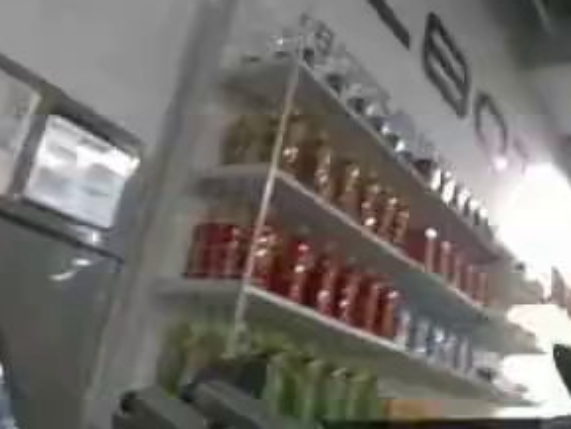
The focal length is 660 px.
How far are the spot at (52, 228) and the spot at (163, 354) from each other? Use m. 1.19 m or so.
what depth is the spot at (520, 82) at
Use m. It's roughly 4.75 m from the lens.
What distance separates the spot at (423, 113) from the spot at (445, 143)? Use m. Approximately 0.32 m.
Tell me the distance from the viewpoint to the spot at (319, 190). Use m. 2.02 m or so.
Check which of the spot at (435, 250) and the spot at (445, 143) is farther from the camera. It's the spot at (445, 143).
